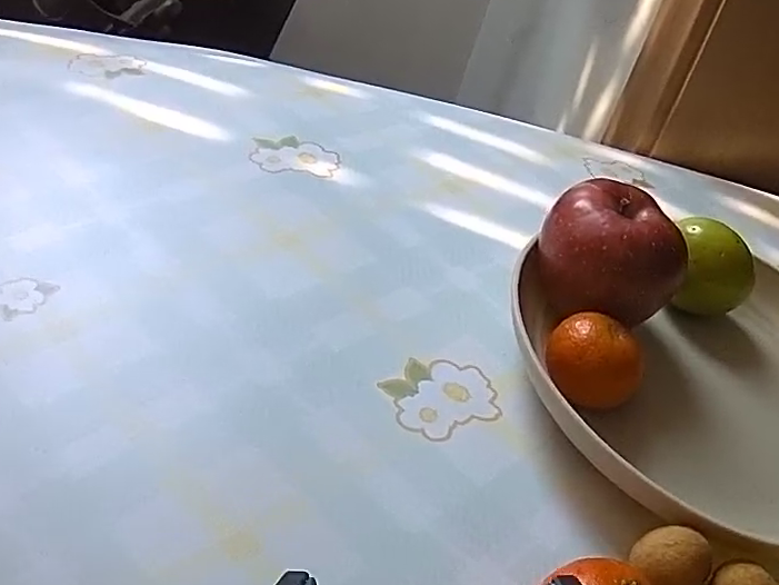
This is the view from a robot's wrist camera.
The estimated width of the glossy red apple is 6.1 centimetres.
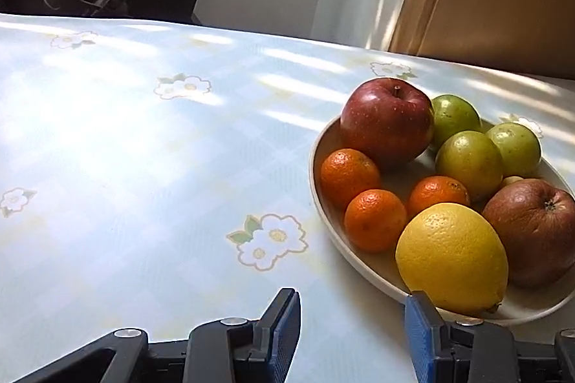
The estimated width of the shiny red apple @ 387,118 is 5.9 centimetres.
